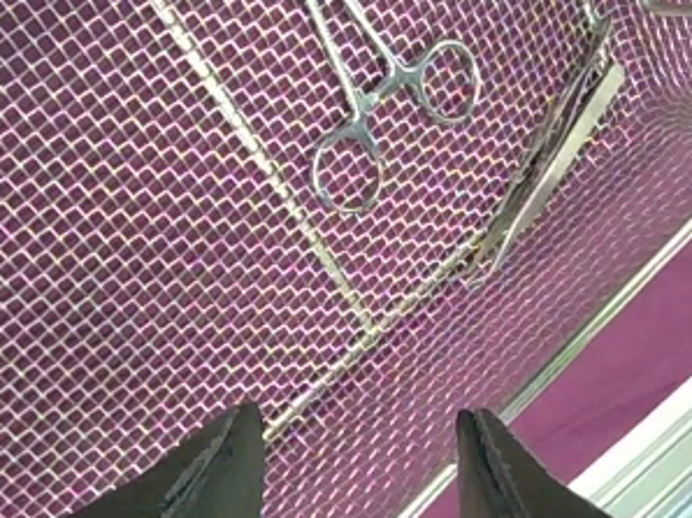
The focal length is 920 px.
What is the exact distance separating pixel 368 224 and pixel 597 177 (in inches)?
4.56

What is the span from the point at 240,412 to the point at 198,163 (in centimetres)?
17.3

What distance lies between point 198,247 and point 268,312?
0.036 m

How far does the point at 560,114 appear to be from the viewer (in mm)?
379

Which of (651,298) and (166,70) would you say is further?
(651,298)

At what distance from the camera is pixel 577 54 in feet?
1.235

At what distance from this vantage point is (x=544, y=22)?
1.196 ft

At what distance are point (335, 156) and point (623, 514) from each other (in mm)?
273

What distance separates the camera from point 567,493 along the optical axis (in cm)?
10.1

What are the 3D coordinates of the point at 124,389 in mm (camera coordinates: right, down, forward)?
(-73, 43, 305)

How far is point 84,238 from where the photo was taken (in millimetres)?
288

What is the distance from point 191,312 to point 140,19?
9.6cm

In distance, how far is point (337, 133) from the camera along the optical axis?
0.324 m

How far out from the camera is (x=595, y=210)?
379 millimetres

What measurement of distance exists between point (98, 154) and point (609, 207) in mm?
207

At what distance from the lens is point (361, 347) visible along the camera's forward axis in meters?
0.352

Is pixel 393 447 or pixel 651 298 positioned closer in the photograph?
pixel 393 447

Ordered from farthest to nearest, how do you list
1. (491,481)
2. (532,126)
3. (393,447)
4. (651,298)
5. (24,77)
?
(651,298), (532,126), (393,447), (24,77), (491,481)

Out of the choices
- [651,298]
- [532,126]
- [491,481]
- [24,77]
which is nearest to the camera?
[491,481]

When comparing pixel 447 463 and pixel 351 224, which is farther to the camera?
pixel 351 224

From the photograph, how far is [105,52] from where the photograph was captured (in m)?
0.278

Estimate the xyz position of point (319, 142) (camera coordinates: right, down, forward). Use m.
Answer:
(-0.009, -0.040, 0.322)

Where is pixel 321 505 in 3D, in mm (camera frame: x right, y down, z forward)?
(-8, 82, 302)
